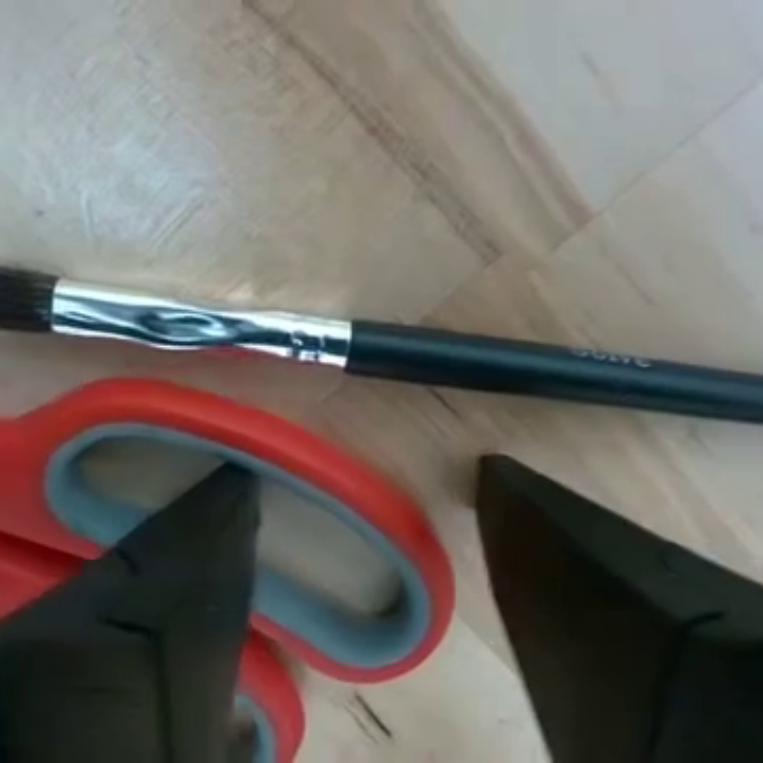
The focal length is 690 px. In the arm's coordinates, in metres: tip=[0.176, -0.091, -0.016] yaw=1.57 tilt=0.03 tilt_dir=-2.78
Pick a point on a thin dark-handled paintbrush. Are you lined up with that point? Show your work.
Thin dark-handled paintbrush: at (533, 363)
Going straight down, the gripper lands at: (383, 496)
Offset right in the image ≈ 0.018 m
Offset up in the image ≈ 0.025 m
Image right, in the arm's axes = (cos(yaw), sin(yaw)) = (cos(1.57), sin(1.57)) = (0.001, 1.000)
Image up, in the arm's axes = (-sin(yaw), cos(yaw)) = (-1.000, 0.001)
Move = offset right * image right + offset up * image up = 0.018 * (0.001, 1.000) + 0.025 * (-1.000, 0.001) = (-0.025, 0.018) m
Goal = tip + move = (0.176, -0.091) + (-0.025, 0.018) = (0.151, -0.073) m
Length of the move = sqrt((-0.025)^2 + 0.018^2) = 0.031 m
Lined up (within 0.02 m)? 0.031 >= 0.02, so no
